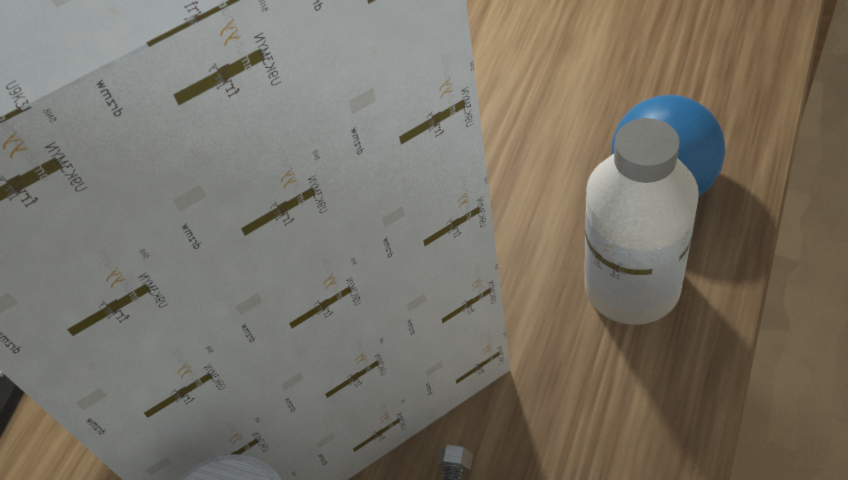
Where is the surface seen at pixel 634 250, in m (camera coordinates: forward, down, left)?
(0.456, 0.005, -0.107)

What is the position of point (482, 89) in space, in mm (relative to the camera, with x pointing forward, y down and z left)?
(639, -107, -42)

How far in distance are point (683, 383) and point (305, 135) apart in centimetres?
28.9

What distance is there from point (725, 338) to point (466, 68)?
0.267 metres

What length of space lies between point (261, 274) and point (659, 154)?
0.202 meters

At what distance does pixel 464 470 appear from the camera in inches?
18.58

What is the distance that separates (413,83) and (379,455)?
248 mm

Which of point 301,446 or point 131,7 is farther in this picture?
point 301,446

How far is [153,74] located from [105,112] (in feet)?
0.055

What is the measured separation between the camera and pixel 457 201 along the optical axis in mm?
368

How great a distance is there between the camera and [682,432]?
0.475 m

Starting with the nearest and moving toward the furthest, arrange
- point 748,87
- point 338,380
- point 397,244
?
point 397,244 < point 338,380 < point 748,87

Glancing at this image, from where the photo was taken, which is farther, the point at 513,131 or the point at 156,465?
the point at 513,131

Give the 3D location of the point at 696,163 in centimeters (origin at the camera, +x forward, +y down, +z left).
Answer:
(51.2, -4.4, -15.5)

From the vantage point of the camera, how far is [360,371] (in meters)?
0.415

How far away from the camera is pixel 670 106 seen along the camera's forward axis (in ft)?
1.703

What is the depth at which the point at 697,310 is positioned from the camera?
0.515 m

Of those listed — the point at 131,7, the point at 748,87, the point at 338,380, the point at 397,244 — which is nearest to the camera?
the point at 131,7

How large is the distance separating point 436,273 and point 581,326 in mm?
154

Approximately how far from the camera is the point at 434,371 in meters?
0.457

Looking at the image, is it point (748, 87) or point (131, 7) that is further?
point (748, 87)

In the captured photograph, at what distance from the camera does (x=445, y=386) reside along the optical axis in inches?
18.72

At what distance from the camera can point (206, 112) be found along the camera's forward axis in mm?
265
